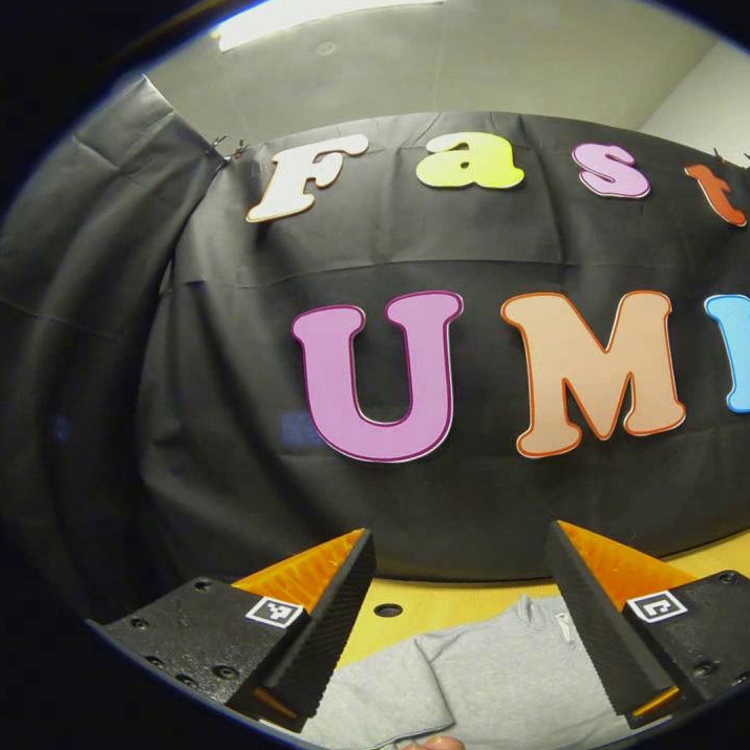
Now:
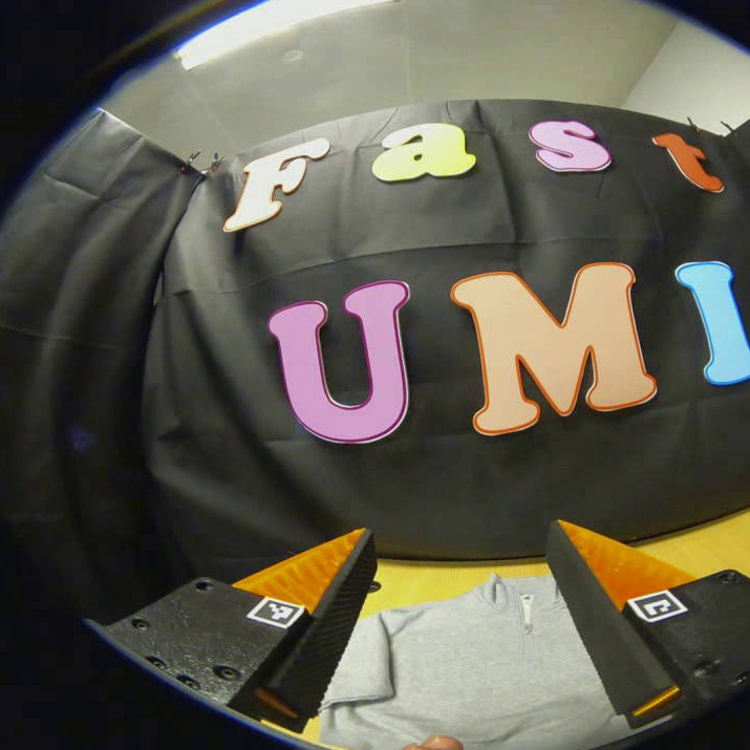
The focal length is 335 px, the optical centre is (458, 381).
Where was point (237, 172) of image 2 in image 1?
[264, 161]
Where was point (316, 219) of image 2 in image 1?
[353, 218]
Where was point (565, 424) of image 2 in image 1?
[603, 448]
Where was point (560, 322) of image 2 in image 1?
[604, 347]
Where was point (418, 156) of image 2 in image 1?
[464, 164]
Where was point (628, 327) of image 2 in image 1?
[664, 356]
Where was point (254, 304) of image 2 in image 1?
[276, 303]
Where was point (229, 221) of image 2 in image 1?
[252, 211]
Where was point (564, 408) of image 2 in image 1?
[604, 432]
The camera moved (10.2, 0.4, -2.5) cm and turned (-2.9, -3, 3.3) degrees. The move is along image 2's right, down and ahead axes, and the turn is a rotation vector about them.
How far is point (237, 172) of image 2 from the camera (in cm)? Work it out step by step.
In image 1: (264, 161)
Lens distortion: too large to triangulate
Depth ≈ 64.7 cm
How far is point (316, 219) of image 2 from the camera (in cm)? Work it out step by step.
In image 1: (353, 218)
Lens distortion: too large to triangulate
Depth ≈ 61.3 cm
